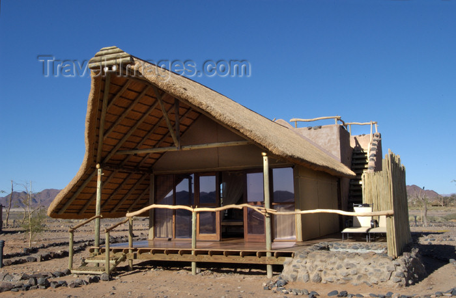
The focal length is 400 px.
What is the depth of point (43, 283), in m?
7.21
